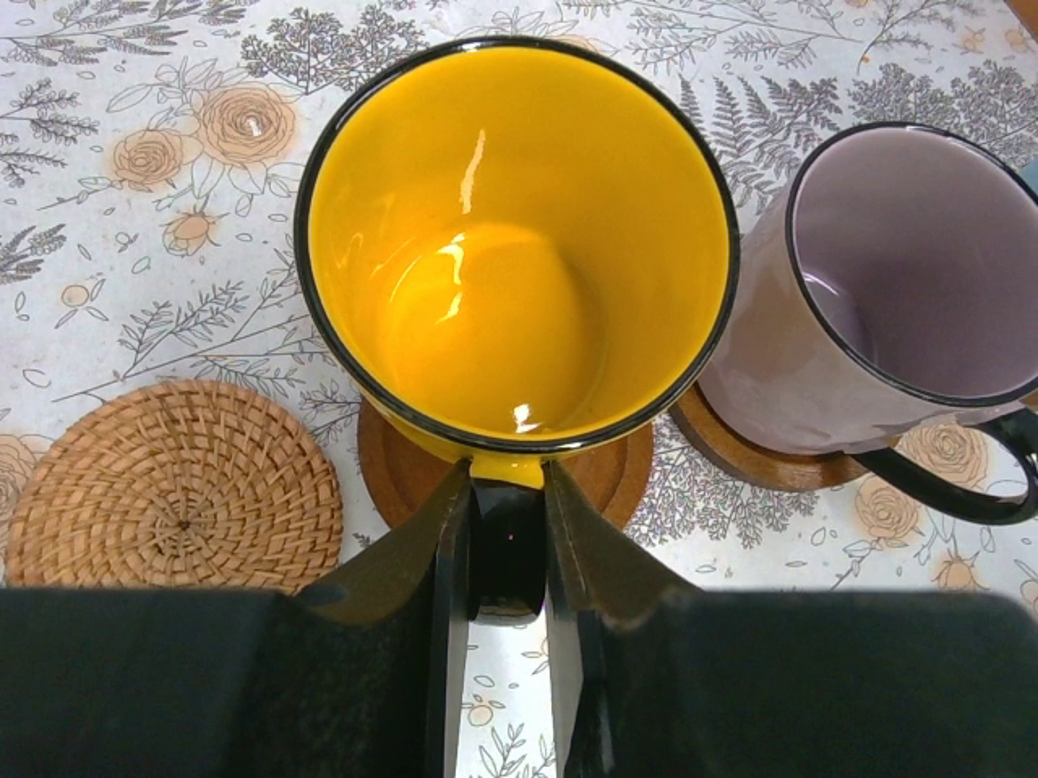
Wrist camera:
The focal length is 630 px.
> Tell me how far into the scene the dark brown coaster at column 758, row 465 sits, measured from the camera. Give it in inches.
The dark brown coaster at column 758, row 465 sits about 9.4 inches away.
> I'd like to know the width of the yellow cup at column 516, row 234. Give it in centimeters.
Just about 8.5 centimeters.
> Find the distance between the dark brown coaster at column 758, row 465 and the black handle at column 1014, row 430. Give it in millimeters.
Roughly 83 millimeters.
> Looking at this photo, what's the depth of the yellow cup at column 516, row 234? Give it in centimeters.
The yellow cup at column 516, row 234 sits about 17.6 centimeters away.
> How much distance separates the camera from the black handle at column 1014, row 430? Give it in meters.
Somewhere near 0.174 meters.
